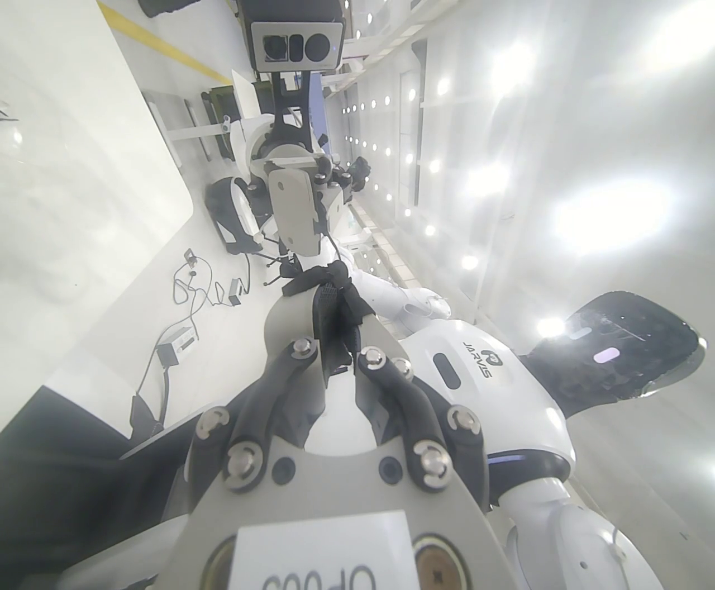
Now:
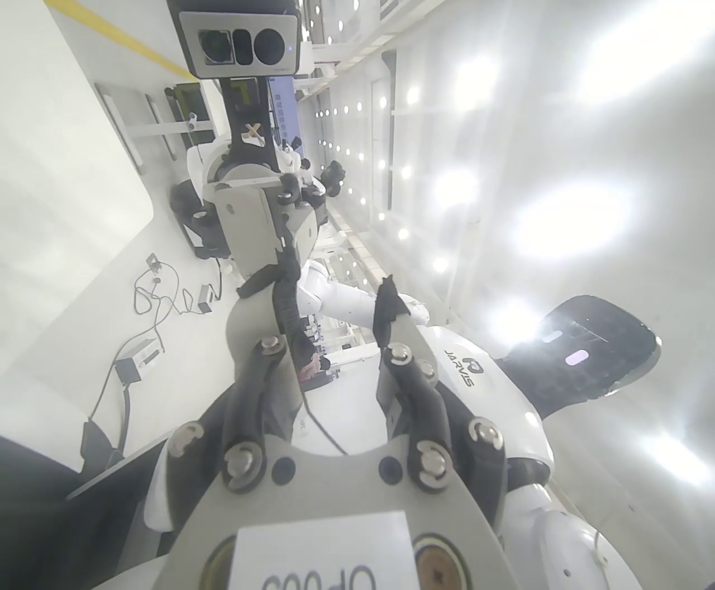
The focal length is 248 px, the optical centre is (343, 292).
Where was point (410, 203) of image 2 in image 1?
[438, 198]
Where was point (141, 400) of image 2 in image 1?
[178, 382]
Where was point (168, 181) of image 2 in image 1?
[204, 181]
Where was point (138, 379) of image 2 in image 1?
[176, 362]
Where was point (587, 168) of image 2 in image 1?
[640, 156]
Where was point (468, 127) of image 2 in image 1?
[503, 117]
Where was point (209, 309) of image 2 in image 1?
[238, 302]
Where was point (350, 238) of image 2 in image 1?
[375, 235]
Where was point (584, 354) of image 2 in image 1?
[615, 352]
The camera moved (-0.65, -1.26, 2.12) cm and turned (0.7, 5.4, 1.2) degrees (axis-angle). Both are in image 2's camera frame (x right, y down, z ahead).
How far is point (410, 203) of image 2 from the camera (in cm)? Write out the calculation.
In image 1: (438, 198)
Lens distortion: small
Corrected for the turn = (438, 198) rotated by (-0.7, -5.4, -1.2) degrees = (410, 203)
Shift in x = 410 - 410 = 0 px, too small to triangulate
Depth ≈ 583.4 cm
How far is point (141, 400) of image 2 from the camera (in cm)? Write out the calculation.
In image 1: (178, 382)
Lens distortion: small
Corrected for the turn = (178, 382) rotated by (-0.7, -5.4, -1.2) degrees = (143, 396)
Shift in y = 396 - 400 = -4 px, too small to triangulate
Depth ≈ 130.8 cm
